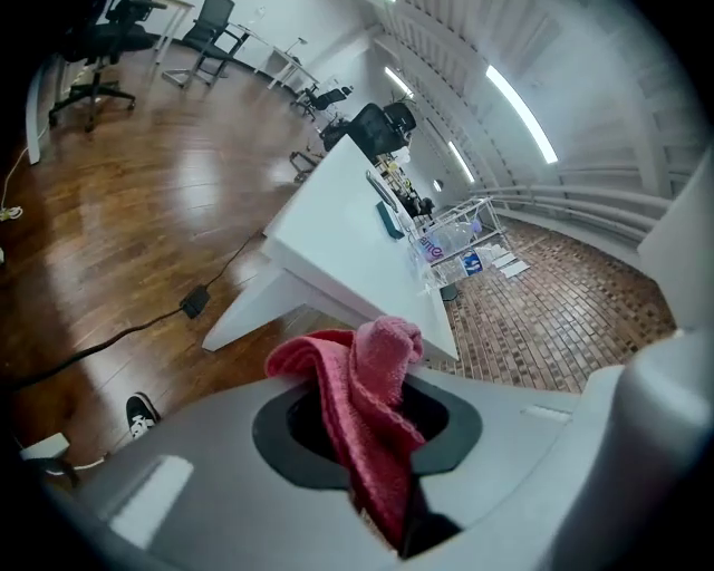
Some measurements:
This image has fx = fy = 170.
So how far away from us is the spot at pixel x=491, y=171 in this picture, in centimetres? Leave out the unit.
269.9
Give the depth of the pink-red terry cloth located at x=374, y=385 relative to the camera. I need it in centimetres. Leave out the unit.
7.4
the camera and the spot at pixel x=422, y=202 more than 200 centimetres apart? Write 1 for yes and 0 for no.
1
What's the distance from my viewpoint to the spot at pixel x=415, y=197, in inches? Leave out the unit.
140.0
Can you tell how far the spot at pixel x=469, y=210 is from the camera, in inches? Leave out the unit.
92.8
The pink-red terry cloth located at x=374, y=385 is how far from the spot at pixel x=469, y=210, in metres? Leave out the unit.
3.139
